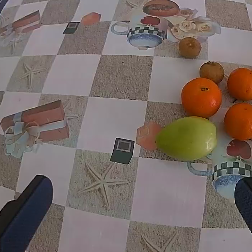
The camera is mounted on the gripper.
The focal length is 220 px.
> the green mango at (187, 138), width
54 millimetres
